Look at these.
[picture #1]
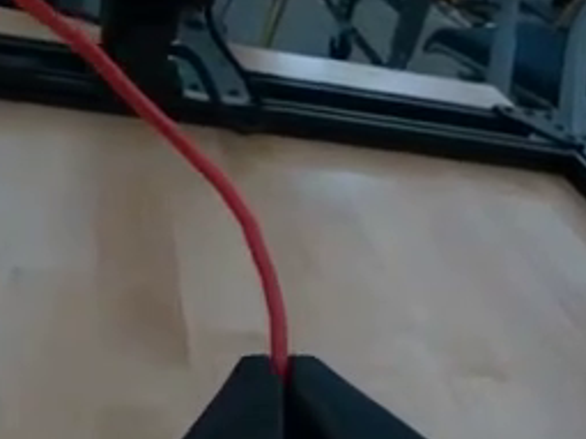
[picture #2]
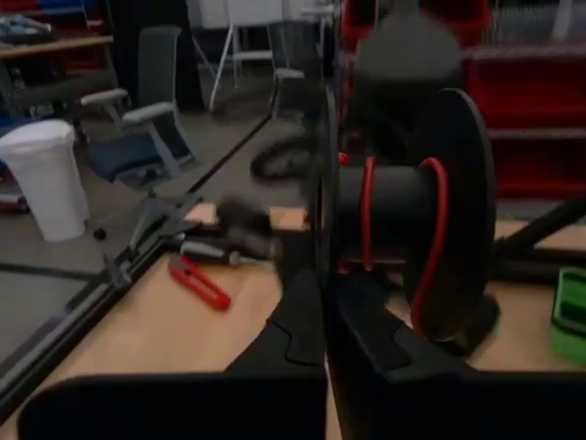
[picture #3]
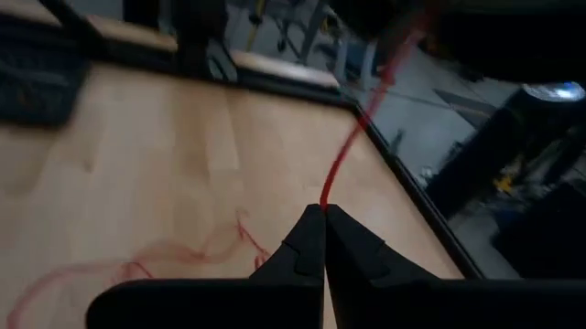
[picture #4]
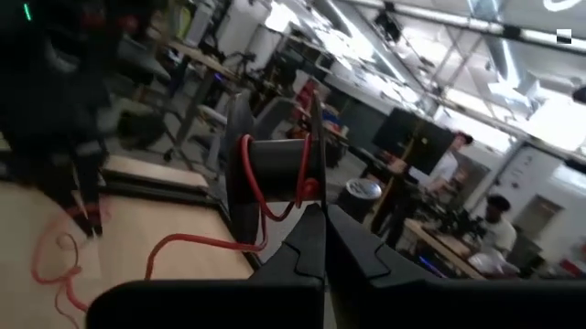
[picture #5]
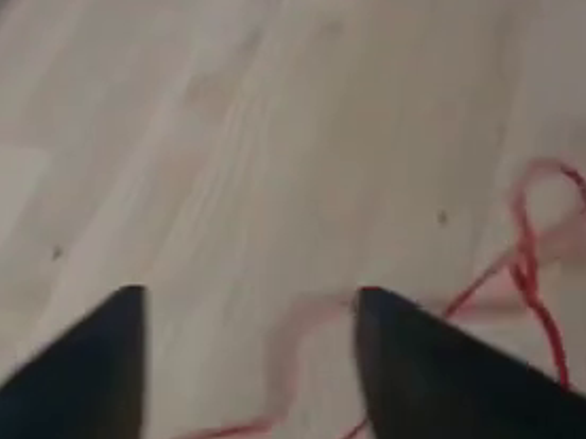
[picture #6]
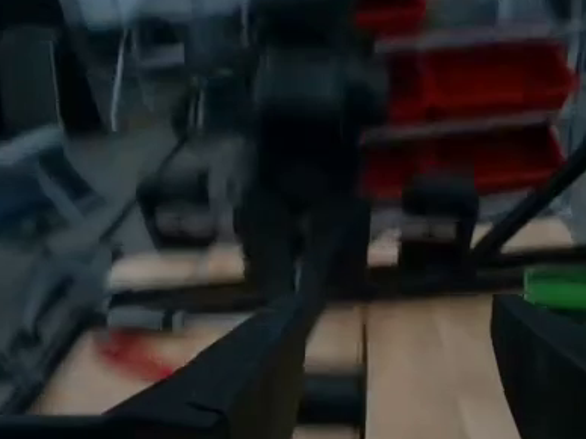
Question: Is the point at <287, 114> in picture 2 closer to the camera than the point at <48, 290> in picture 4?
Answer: no

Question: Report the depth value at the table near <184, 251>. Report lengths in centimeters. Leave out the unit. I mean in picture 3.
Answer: 30

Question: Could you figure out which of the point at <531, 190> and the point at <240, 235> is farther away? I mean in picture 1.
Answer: point at <531, 190>

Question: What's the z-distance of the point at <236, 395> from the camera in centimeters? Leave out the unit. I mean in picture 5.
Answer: 26

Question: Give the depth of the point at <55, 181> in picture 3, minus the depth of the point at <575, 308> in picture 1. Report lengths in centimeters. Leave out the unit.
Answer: -18

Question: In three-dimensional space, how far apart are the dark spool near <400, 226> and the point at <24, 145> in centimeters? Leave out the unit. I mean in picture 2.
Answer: 249

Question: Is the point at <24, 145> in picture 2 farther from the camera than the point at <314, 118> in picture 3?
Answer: yes

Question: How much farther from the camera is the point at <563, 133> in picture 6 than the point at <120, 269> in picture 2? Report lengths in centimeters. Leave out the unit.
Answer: 136

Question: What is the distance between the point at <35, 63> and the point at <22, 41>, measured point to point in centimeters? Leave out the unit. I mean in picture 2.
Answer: 20

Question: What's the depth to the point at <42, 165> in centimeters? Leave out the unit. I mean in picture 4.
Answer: 25

